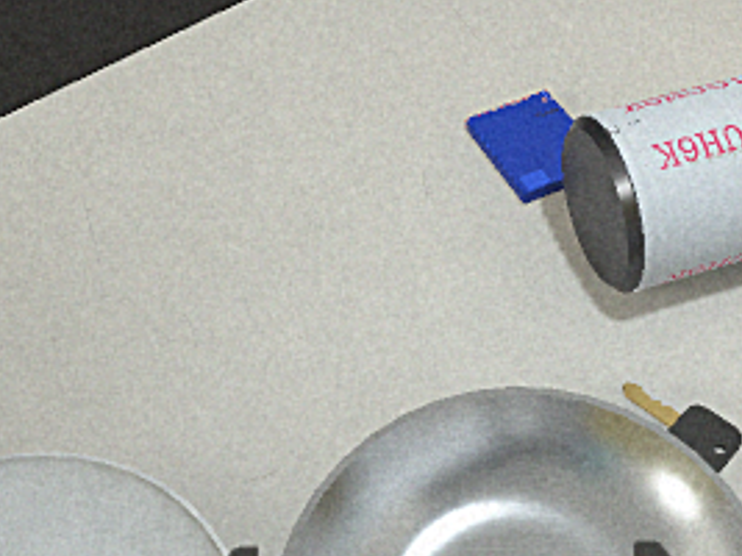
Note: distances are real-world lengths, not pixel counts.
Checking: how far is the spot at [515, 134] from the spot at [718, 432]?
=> 176 millimetres.
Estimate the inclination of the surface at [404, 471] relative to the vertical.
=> 48°.
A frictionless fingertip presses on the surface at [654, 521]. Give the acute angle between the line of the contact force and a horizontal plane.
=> 56°.
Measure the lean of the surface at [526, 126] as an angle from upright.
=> 90°.
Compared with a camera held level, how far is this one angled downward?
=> 50°.
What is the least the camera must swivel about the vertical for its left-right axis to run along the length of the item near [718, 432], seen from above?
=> 47°.
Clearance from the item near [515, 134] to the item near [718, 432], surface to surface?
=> 105 millimetres.
